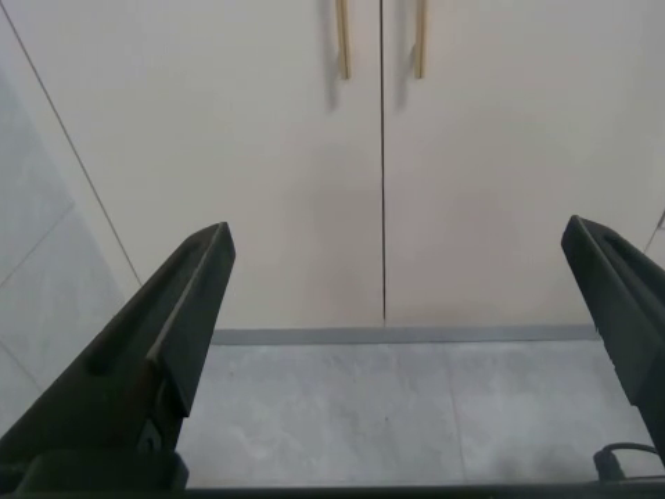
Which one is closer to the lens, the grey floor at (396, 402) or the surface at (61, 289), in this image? Closer: the surface at (61, 289)
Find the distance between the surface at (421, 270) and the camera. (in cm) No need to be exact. 71 cm from the camera.
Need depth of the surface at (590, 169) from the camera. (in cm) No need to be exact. 58 cm.
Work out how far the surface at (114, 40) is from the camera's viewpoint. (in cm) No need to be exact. Close to 50 cm.
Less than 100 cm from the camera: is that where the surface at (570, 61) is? Yes
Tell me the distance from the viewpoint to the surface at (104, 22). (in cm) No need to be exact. It's 49 cm away.
